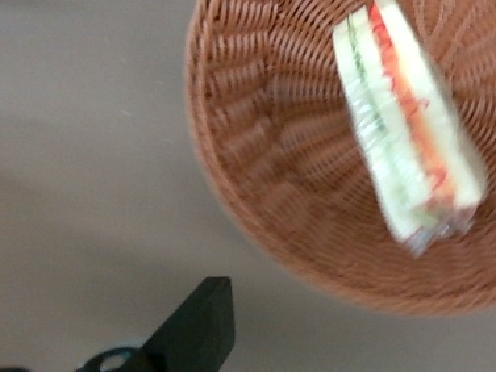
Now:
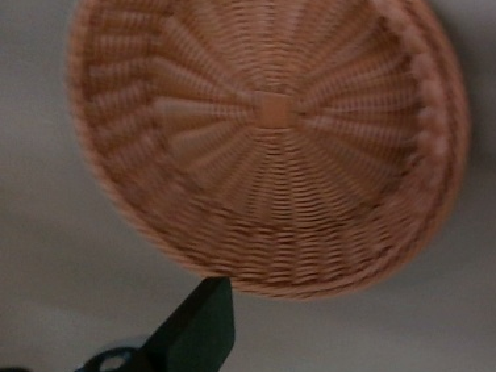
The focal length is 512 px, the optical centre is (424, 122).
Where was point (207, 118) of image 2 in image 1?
[331, 104]
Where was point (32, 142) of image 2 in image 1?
[102, 138]
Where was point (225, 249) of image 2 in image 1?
[351, 258]
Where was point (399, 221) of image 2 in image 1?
out of view
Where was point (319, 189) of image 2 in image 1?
hidden
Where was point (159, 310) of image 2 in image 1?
hidden
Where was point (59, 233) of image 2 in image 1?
[122, 251]
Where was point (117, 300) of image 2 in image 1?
hidden
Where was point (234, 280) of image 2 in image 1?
[369, 294]
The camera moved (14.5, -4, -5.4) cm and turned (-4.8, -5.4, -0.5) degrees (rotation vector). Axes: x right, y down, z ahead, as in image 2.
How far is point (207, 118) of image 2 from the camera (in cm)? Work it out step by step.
Match in image 1: (331, 104)
Lens distortion: small
Corrected for the turn = (331, 104) rotated by (4.8, 5.4, 0.5) degrees = (380, 61)
Shift in x = 380 - 207 = 173 px
Pixels from centre = 380 - 424 = -44 px
Depth = (focal length * move right - pixels from centre * move ahead) / shift = (512 * 14.5 - (-44) * (-5.4)) / 173 = (7424 - 237.6) / 173 = 7186.4 / 173 = 41.5 cm
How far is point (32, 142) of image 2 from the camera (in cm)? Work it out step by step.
Match in image 1: (102, 138)
Lens distortion: small
Corrected for the turn = (102, 138) rotated by (4.8, 5.4, 0.5) degrees = (166, 93)
Shift in x = 166 - 32 = 134 px
Pixels from centre = 166 - 424 = -258 px
Depth = (focal length * move right - pixels from centre * move ahead) / shift = (512 * 14.5 - (-258) * (-5.4)) / 134 = (7424 - 1393.2) / 134 = 6030.8 / 134 = 45.0 cm
